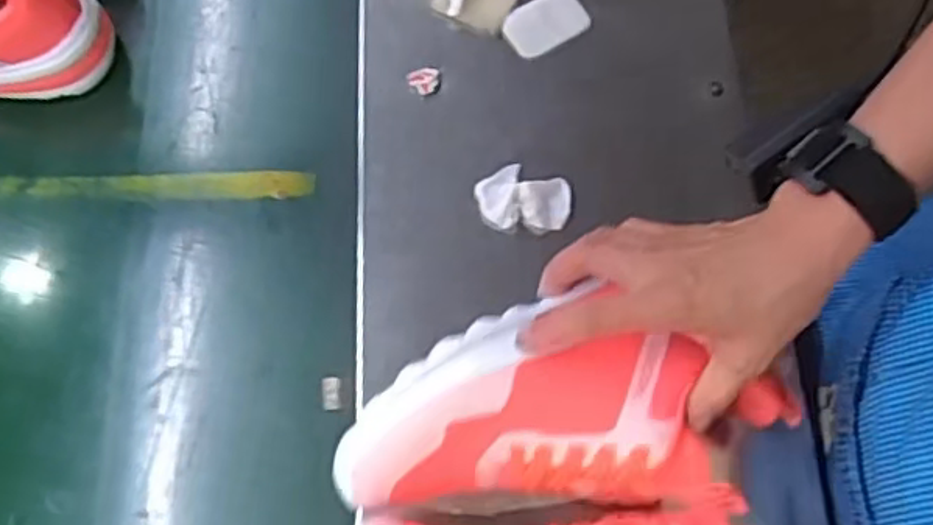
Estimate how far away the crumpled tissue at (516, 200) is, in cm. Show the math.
Endpoints: (474, 199), (572, 199)
Actual span ≈ 6.5 cm
Span in pixels = 572 - 474 = 98 px
Focal length ≈ 870 px
Distance from the camera = focal length * actual span / span in pixels = 870 * 6.5 / 98 = 57.7 cm
